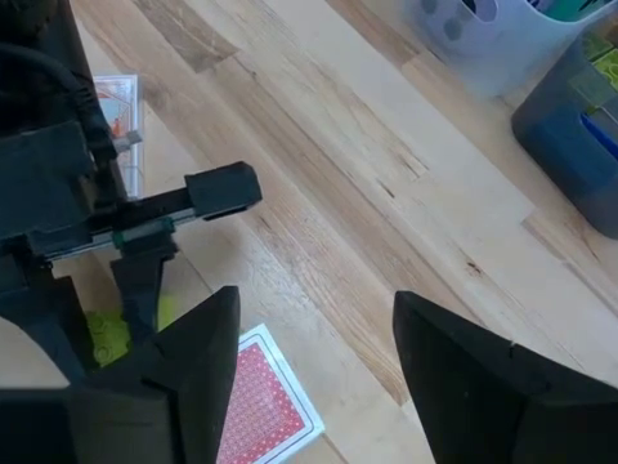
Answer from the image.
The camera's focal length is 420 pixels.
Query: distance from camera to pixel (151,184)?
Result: 10.6 in
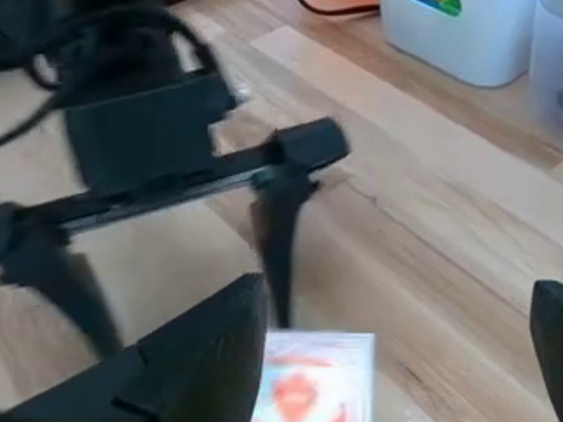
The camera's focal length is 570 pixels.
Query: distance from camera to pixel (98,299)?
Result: 10.5 in
